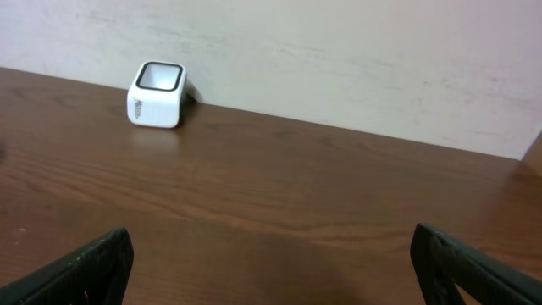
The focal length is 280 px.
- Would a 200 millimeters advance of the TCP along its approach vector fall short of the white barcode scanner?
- yes
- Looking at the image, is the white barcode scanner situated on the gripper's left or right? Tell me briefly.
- Horizontally, the white barcode scanner is offset from the gripper to the left.
